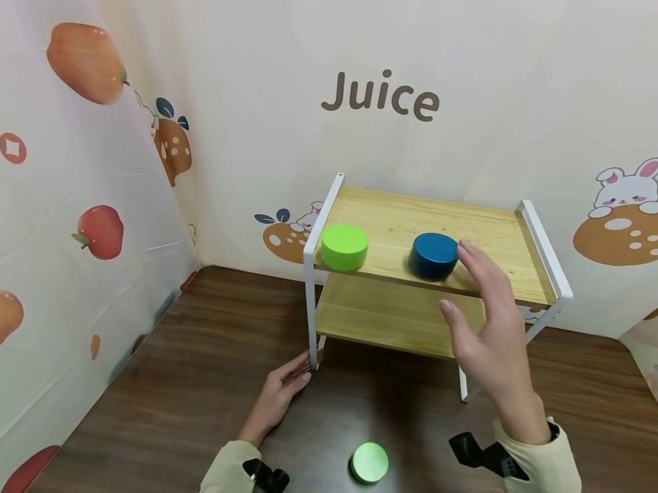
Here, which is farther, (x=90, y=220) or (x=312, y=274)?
(x=90, y=220)

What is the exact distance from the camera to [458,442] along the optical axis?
33.5cm

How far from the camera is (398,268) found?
0.381 metres

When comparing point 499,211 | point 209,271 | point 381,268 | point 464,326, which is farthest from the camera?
point 209,271

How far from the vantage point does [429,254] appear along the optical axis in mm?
349

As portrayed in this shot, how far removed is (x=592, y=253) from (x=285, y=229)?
21.57 inches

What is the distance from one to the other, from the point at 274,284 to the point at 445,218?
44.6 centimetres

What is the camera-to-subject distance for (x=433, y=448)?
506 mm

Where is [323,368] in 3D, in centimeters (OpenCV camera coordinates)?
(-1.0, 25.7, 60.3)

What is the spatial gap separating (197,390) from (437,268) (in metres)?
0.492

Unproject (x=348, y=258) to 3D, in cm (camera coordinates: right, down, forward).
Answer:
(2.2, 1.5, 36.7)

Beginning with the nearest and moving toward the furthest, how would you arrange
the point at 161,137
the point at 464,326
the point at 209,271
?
the point at 464,326 < the point at 161,137 < the point at 209,271

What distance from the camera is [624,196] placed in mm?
463

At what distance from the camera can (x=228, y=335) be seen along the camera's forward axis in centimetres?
65.0

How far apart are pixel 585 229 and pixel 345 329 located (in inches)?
17.25

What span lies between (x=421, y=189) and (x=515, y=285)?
223 millimetres

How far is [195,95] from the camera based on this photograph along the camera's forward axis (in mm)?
470

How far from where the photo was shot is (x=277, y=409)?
0.490m

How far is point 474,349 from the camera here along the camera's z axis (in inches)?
11.42

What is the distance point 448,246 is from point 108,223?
0.518 m

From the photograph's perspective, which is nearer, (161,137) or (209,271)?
(161,137)

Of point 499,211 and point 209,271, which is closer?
point 499,211

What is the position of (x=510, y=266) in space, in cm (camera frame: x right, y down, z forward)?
(22.6, 2.8, 38.8)
